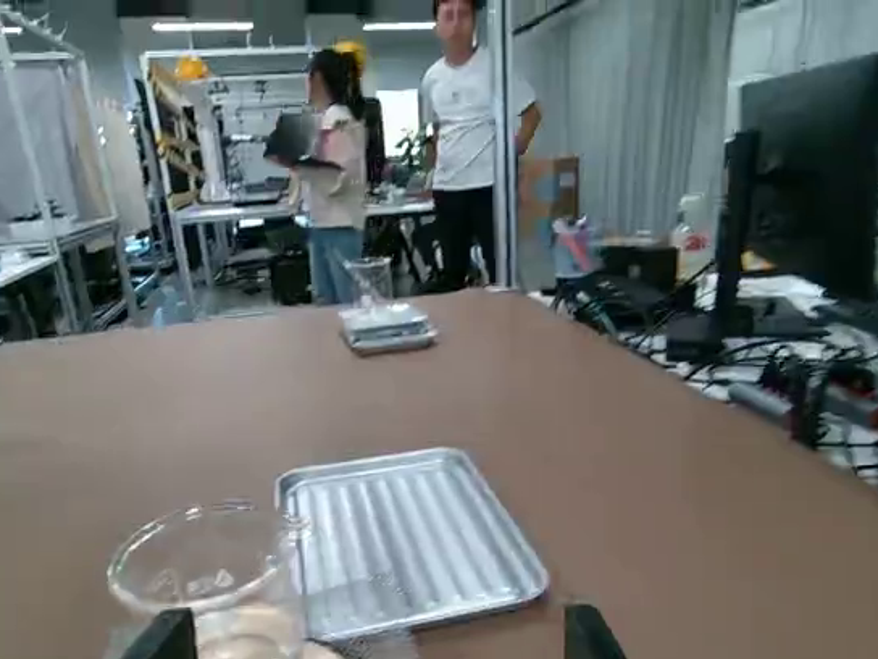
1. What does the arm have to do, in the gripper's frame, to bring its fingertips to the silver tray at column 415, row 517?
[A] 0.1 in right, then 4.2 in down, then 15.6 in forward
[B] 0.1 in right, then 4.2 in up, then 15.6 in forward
A
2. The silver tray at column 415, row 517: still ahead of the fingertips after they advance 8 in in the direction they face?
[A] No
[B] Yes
B
